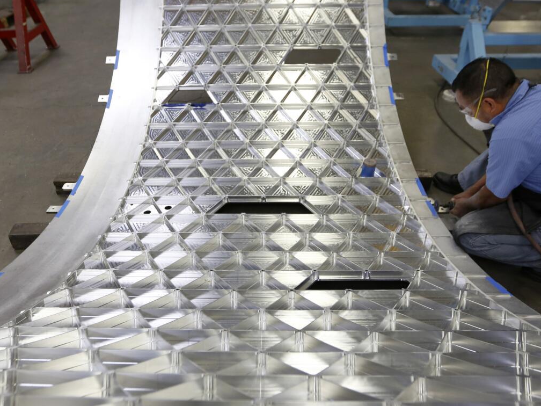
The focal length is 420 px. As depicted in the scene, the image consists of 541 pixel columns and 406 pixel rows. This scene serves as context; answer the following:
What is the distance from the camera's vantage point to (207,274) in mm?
1767

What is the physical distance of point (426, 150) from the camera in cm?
358

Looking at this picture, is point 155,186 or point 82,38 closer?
point 155,186

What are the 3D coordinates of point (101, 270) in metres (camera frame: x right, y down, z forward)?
(-0.73, 0.29, 1.77)

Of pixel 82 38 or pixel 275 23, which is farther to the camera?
pixel 82 38

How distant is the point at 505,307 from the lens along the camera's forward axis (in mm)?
1613

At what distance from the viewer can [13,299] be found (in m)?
1.69

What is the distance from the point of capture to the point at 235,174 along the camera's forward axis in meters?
2.43

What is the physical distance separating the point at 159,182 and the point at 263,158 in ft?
2.07

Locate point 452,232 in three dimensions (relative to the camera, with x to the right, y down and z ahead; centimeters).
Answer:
(109, 18, 254)

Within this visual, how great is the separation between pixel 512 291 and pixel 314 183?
1.29 m

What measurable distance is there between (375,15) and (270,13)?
746 mm

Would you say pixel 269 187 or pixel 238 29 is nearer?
pixel 269 187

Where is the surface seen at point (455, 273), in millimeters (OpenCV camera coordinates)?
(796, 304, 1824)

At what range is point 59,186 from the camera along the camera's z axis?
2.98 m

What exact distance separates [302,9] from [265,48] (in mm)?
423

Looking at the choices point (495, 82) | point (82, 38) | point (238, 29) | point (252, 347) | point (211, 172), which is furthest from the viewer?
point (82, 38)

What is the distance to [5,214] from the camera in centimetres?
285

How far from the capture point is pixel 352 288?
6.67ft

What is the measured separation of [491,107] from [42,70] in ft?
15.6

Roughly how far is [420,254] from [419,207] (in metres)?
0.35

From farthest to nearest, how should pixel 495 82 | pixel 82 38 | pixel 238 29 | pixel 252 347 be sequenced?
pixel 82 38, pixel 238 29, pixel 495 82, pixel 252 347

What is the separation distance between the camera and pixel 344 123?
2689mm
